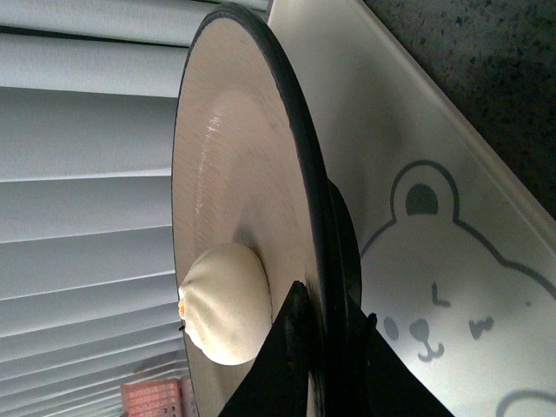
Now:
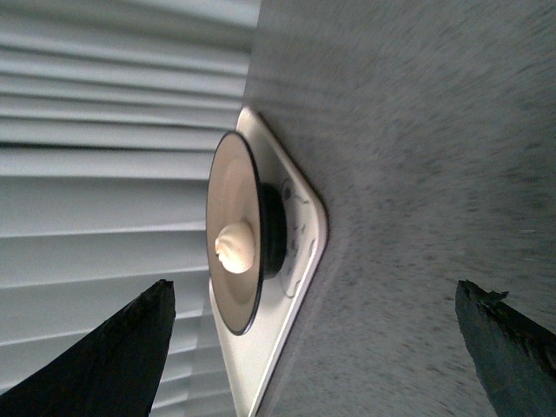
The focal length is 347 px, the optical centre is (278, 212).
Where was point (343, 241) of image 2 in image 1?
out of view
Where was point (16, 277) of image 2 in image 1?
out of view
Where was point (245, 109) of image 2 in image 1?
out of view
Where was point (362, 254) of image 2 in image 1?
out of view
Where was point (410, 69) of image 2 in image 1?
out of view
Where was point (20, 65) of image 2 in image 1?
out of view
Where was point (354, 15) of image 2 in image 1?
out of view
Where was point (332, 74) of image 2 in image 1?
out of view
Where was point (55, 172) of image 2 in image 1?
out of view
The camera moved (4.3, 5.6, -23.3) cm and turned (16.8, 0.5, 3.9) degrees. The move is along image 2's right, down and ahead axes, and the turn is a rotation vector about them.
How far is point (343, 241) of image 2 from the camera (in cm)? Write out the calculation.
Match in image 1: out of view, so can't triangulate
Estimated depth ≈ 27.2 cm
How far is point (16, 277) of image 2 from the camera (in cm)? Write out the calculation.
Match in image 1: out of view, so can't triangulate
Estimated depth ≈ 57.3 cm
